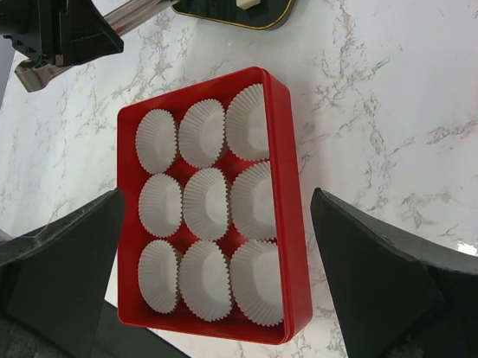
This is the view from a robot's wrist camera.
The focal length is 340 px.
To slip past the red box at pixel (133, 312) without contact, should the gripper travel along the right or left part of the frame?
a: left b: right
b
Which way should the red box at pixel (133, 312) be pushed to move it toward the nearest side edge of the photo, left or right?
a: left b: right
a
